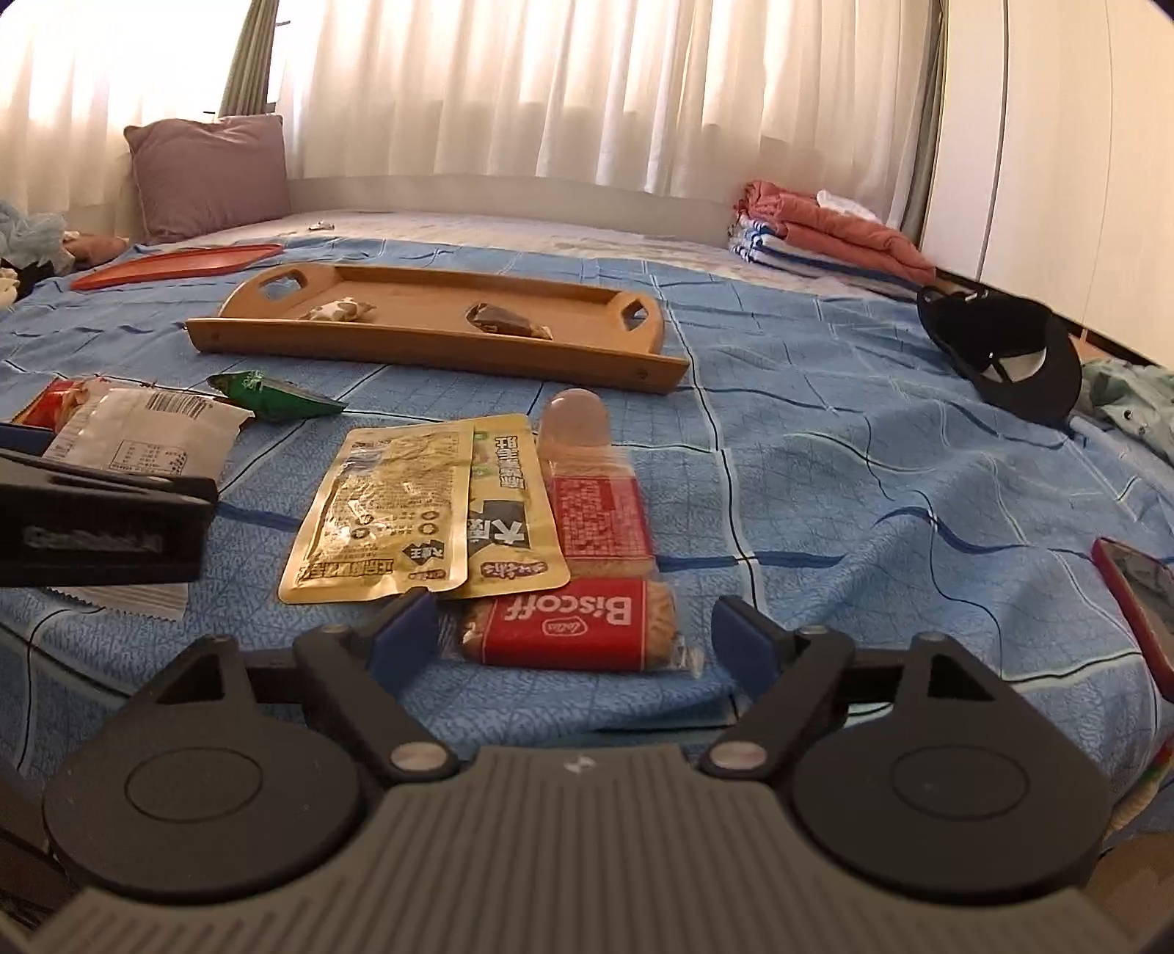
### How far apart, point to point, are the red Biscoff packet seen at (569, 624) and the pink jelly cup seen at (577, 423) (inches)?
Around 4.5 inches.

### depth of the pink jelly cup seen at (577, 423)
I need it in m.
That's 0.249 meters.

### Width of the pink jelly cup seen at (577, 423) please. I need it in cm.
Around 3.3 centimeters across.

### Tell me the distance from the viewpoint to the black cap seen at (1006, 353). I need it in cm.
60.8 centimeters from the camera.

